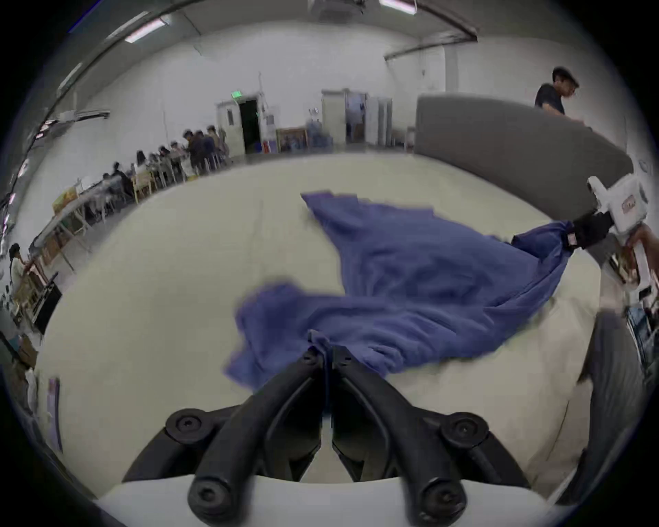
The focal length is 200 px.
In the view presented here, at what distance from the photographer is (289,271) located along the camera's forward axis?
0.27m

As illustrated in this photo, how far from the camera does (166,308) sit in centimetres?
21.3

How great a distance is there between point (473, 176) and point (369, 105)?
22.109 feet

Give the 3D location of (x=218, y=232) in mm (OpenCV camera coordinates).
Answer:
(-242, -70, 376)

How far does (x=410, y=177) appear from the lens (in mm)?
663

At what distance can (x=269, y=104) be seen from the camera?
4765 millimetres

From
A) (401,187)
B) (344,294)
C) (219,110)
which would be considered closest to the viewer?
(344,294)

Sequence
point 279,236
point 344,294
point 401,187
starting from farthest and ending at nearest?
point 401,187 > point 279,236 > point 344,294

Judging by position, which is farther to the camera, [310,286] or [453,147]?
[453,147]

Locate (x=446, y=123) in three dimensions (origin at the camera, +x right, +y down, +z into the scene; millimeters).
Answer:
(741, -893, 872)

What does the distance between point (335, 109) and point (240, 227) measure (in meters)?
7.45

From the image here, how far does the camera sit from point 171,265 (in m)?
0.29

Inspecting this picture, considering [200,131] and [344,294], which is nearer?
[344,294]

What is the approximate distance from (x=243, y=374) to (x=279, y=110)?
725.9 cm

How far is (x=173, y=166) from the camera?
3392 millimetres

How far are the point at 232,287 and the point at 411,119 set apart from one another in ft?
29.35

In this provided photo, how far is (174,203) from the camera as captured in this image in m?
0.62

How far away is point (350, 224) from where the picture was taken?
340 mm

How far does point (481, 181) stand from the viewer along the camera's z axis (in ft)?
2.49

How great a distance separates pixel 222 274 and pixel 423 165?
1.08 meters

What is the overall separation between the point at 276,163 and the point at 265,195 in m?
0.57

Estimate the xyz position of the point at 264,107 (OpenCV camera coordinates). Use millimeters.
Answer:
(-2111, -5136, 4779)

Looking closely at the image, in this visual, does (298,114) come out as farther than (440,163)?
Yes
